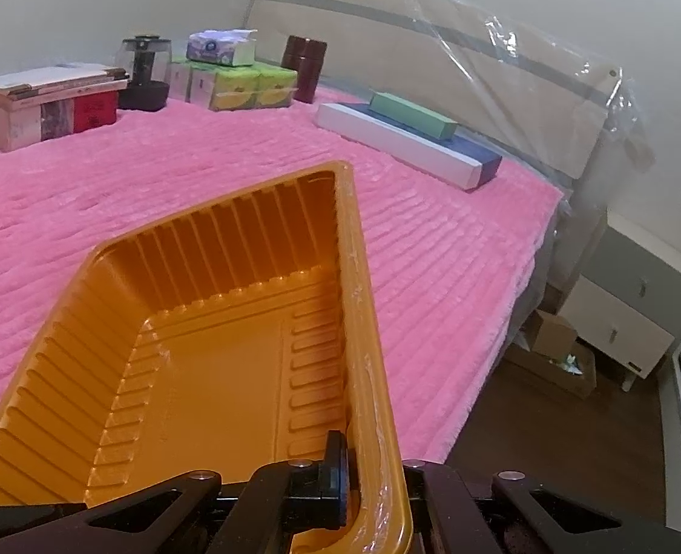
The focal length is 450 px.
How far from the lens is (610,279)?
1.258 m

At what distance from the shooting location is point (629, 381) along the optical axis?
4.356 feet

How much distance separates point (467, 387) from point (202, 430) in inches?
9.24

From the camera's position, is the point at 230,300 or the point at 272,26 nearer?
the point at 230,300

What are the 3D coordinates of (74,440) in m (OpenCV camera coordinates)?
(-0.141, 0.081, 0.197)

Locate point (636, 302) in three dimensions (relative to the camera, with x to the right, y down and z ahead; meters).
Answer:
(0.948, 0.055, 1.230)

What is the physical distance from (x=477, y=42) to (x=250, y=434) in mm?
1648

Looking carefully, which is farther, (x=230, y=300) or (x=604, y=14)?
(x=604, y=14)

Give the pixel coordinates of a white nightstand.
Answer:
(633, 303)

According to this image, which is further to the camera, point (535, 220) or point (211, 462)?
point (535, 220)

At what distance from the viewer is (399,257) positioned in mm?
506

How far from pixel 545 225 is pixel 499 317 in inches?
18.05

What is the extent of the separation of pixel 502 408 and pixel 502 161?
0.680 meters

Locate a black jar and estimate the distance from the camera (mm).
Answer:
[146,73], 789 mm

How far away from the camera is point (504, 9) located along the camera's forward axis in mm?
1391

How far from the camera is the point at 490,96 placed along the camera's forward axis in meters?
1.470

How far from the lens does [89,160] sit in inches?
21.52

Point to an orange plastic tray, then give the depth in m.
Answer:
[209, 352], 0.249 m

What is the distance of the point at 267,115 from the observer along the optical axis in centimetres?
91.3

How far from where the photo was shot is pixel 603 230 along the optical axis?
49.47 inches
